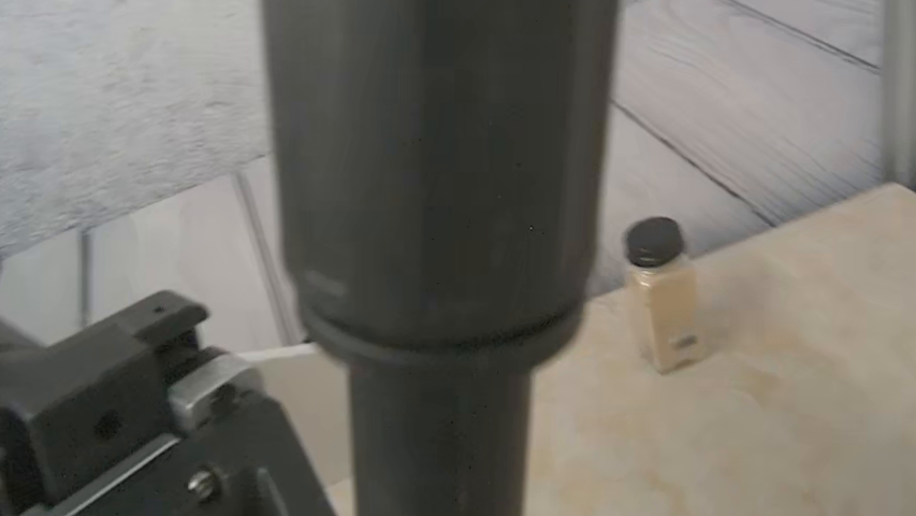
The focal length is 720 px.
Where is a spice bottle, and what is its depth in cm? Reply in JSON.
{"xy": [658, 263], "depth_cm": 51.9}
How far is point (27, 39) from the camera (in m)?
0.494
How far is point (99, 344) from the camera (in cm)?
15.4
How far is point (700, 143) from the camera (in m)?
0.639
